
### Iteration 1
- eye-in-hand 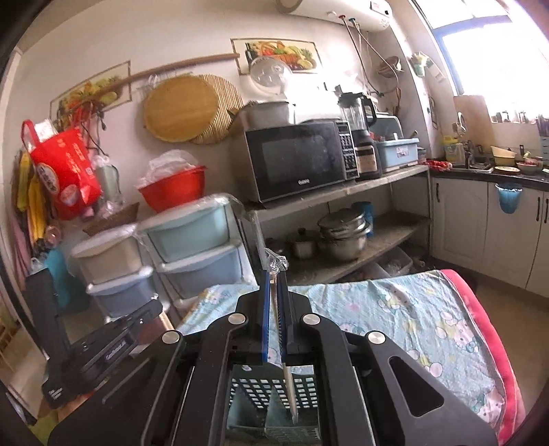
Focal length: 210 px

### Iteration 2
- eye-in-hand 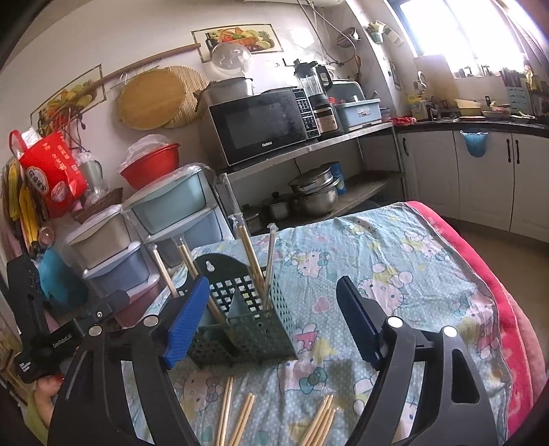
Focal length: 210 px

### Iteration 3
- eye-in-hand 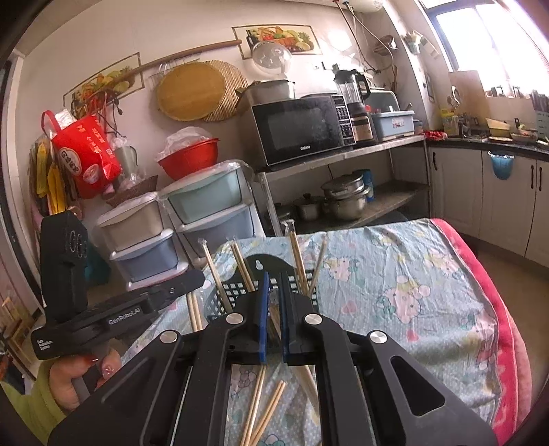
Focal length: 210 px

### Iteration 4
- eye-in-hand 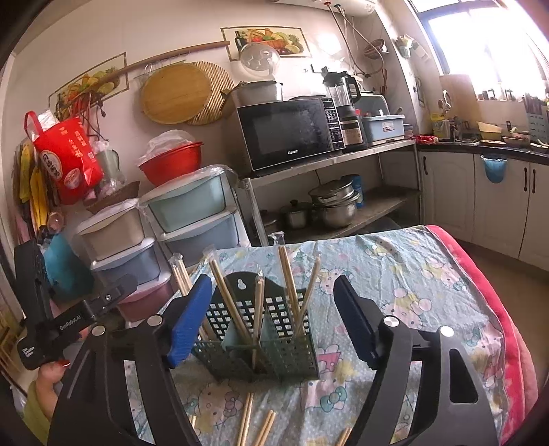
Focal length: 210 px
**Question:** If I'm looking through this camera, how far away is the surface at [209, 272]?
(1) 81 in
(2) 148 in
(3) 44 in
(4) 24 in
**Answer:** 4

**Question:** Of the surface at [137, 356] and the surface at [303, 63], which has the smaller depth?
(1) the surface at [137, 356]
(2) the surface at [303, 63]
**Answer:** 1

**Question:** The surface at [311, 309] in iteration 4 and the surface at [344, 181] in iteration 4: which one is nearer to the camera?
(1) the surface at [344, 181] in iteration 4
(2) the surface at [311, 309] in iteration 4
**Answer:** 2

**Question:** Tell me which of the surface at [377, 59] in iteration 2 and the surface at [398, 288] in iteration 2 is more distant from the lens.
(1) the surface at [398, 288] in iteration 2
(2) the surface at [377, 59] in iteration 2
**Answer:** 2

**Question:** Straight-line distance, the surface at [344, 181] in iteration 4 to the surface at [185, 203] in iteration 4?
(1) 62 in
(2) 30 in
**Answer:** 2

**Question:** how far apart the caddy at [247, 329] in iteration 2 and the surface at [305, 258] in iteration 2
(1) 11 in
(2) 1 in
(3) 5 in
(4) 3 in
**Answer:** 1

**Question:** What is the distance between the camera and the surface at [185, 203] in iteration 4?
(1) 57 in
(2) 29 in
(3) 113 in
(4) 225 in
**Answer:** 2

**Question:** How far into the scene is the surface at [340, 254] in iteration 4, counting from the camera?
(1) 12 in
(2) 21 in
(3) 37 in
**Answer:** 2

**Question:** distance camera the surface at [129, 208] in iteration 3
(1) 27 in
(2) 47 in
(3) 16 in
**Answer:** 1

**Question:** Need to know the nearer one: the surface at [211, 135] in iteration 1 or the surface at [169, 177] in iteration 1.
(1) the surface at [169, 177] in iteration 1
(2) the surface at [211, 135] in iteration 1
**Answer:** 1

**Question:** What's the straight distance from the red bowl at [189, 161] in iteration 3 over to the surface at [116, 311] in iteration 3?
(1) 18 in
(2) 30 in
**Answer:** 2

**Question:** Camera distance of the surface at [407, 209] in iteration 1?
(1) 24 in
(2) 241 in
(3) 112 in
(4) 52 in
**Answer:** 4

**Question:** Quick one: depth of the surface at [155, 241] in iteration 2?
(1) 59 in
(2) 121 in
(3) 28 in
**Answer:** 3

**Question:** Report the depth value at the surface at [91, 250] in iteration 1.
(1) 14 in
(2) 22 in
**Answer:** 2

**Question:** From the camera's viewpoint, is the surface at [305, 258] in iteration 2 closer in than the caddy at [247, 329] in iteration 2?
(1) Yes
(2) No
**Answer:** 2

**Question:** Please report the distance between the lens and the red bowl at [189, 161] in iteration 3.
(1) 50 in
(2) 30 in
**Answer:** 2

